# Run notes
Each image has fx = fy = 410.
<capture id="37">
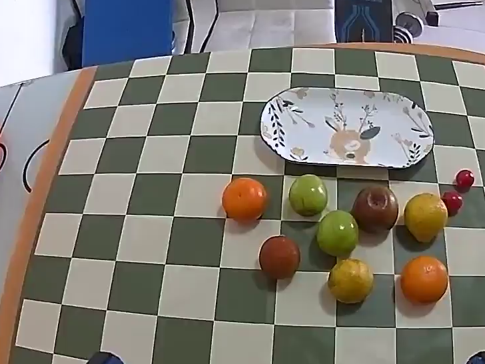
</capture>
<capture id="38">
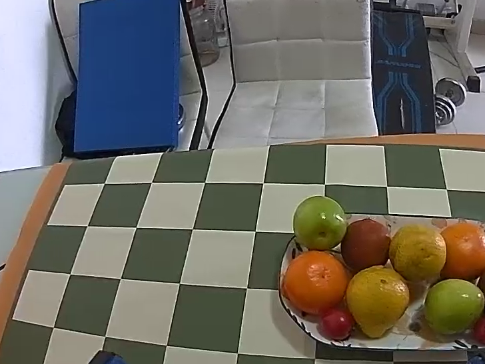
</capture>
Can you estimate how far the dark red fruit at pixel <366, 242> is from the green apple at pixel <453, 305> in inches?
4.2

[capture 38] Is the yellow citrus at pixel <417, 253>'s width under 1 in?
No.

